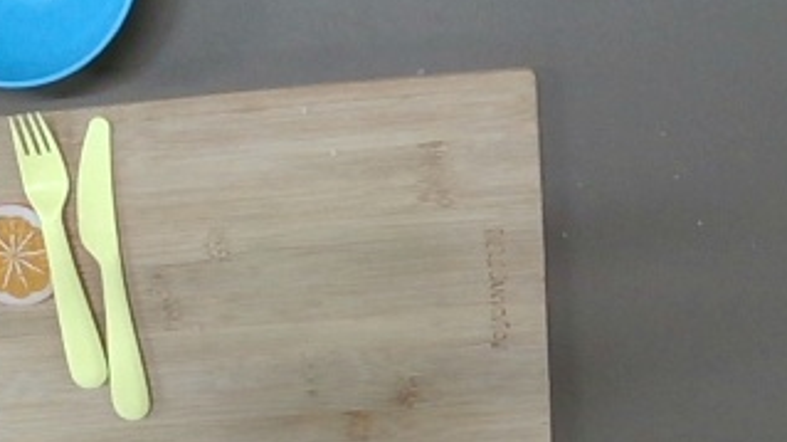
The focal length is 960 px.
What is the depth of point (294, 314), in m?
0.540
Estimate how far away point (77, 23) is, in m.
0.507
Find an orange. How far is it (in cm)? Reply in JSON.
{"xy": [8, 260], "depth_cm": 54.2}
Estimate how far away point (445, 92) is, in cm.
50.7
